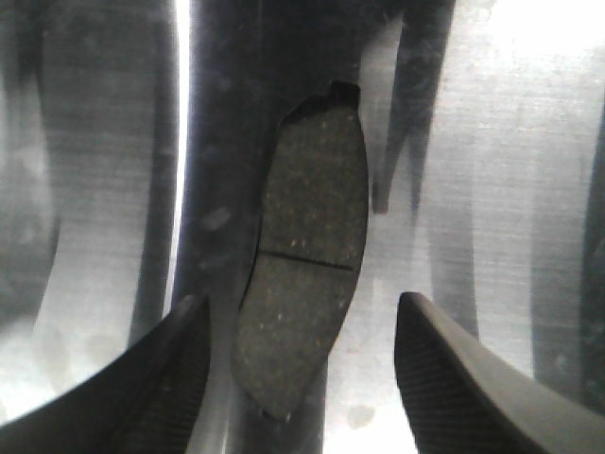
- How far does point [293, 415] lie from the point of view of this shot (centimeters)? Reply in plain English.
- It's about 17.4 centimeters away.
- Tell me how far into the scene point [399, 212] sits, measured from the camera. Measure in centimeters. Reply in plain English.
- Estimated at 16.0 centimeters.
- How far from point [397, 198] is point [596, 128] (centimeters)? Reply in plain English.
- ~6.6 centimeters
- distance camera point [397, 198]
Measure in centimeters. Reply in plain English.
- I'd say 15.9 centimeters.
